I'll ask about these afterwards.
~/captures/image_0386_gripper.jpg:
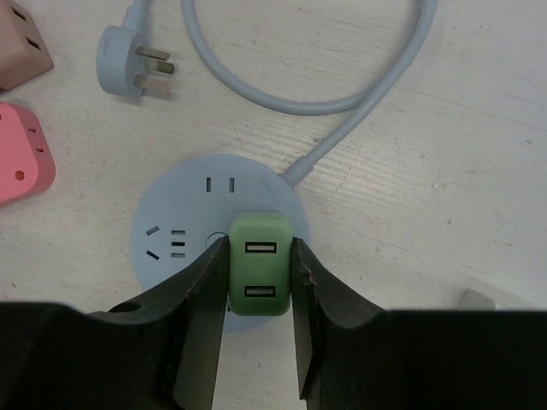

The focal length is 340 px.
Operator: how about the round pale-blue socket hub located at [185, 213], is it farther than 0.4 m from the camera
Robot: no
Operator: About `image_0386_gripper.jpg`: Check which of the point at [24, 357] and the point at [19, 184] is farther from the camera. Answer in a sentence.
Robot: The more distant is the point at [19, 184].
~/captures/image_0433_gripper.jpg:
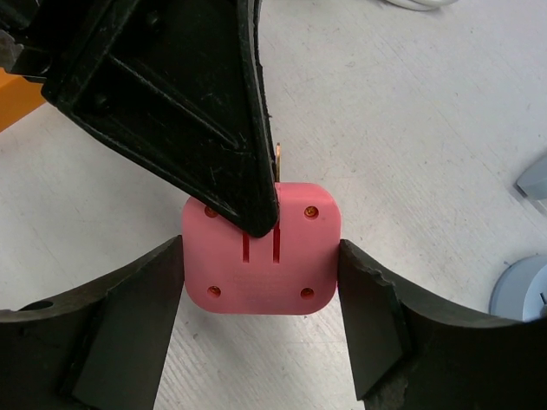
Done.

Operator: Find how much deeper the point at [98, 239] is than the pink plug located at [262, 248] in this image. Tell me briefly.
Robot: Approximately 0.080 m.
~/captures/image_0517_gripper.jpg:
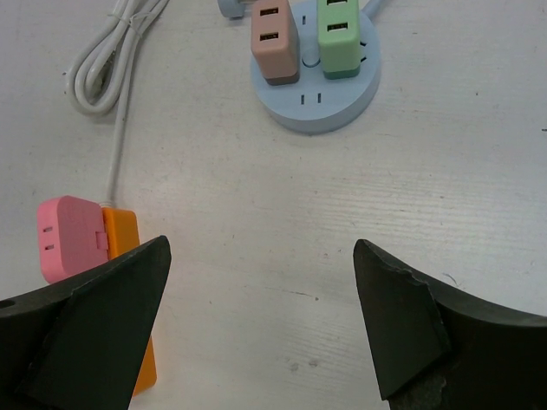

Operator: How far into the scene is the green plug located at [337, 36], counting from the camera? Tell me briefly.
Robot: Depth: 0.208 m.
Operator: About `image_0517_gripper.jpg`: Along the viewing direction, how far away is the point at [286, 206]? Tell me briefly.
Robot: Around 0.279 m.
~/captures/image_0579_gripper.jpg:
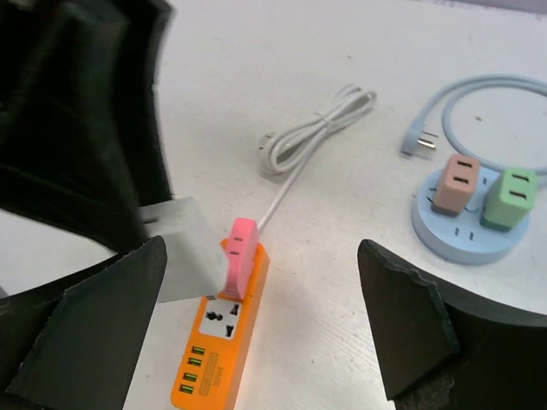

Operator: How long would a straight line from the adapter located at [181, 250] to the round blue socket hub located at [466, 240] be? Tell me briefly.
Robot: Roughly 0.260 m.
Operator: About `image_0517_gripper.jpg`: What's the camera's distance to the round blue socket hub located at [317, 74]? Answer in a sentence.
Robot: I'd say 0.256 m.
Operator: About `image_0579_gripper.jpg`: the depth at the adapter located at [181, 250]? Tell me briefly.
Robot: Estimated at 0.187 m.
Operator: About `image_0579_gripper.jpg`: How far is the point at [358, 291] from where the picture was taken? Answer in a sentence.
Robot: It's about 0.333 m away.
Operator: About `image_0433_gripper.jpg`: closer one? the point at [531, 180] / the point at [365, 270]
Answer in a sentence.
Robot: The point at [365, 270] is nearer the lens.
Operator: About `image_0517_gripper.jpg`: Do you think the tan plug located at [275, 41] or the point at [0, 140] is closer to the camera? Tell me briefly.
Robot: Looks like the tan plug located at [275, 41].
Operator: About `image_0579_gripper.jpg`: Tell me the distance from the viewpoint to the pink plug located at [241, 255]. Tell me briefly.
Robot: 0.280 m, roughly.
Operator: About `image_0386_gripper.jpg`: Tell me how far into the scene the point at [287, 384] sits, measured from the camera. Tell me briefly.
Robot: Roughly 0.220 m from the viewpoint.
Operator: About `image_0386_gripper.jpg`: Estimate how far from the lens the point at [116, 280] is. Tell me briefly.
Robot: Somewhere near 0.218 m.
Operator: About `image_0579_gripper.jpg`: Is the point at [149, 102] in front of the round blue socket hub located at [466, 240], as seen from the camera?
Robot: yes
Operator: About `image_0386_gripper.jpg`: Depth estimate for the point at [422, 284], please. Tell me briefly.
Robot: 0.214 m from the camera.
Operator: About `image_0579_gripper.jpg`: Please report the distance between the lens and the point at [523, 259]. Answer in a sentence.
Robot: That's 0.320 m.
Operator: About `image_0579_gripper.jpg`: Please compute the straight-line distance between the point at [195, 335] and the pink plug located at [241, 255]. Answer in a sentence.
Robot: I get 0.094 m.
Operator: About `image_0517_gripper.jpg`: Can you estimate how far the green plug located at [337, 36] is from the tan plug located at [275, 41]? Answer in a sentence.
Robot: It comes to 0.040 m.
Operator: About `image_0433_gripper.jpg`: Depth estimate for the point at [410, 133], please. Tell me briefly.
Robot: 0.266 m from the camera.
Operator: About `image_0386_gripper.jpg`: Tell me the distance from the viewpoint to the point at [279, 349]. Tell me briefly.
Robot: Roughly 0.218 m.
